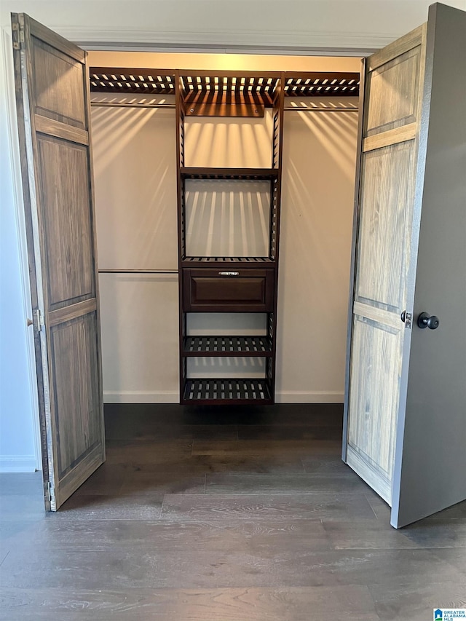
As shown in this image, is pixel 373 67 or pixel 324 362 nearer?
pixel 373 67

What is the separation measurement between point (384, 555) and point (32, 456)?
6.26ft

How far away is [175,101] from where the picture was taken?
9.30 feet

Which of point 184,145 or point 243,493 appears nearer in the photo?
point 243,493

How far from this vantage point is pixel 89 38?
2.06 metres

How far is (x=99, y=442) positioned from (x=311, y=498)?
123 cm

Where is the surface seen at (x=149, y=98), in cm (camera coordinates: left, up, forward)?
(58, 149, 292)

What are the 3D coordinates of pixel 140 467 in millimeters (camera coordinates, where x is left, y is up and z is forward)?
(537, -913, 2428)

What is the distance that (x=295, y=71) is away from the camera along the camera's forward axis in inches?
107

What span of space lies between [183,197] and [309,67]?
1.27m

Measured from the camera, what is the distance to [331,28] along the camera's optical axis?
2074mm

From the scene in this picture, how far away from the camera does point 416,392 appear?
185 cm

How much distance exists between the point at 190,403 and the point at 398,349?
147cm

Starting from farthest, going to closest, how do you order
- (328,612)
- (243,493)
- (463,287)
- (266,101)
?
(266,101)
(243,493)
(463,287)
(328,612)

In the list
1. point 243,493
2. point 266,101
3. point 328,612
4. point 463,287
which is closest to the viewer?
point 328,612

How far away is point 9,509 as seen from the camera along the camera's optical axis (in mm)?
2062

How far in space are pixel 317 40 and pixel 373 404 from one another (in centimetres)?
188

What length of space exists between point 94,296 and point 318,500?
161 cm

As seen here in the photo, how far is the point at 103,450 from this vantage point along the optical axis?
2.46m

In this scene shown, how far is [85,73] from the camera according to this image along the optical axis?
2127mm

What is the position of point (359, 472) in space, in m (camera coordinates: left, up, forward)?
(-0.71, -0.91, 2.34)

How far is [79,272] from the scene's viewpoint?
215 centimetres

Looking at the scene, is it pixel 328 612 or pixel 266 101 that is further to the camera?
pixel 266 101
